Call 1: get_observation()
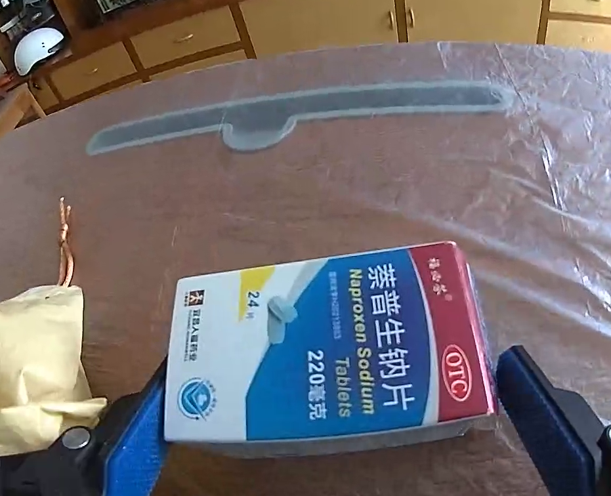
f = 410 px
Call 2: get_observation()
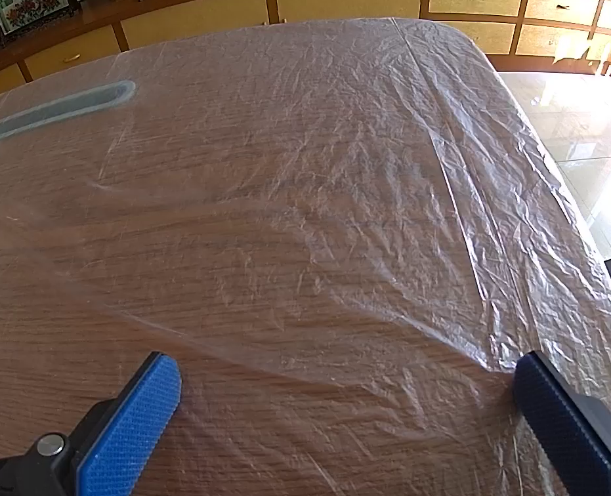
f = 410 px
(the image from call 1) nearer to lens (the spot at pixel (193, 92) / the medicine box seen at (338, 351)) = medicine box seen at (338, 351)
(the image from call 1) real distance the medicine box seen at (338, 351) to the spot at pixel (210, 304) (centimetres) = 4
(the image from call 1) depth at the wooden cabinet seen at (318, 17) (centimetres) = 126
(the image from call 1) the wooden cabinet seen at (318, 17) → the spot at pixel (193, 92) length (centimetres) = 124
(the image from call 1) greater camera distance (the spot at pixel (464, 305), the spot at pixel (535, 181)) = spot at pixel (535, 181)
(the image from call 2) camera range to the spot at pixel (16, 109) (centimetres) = 24
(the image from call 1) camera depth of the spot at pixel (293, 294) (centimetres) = 10
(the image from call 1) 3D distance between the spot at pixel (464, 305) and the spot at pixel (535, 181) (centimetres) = 10
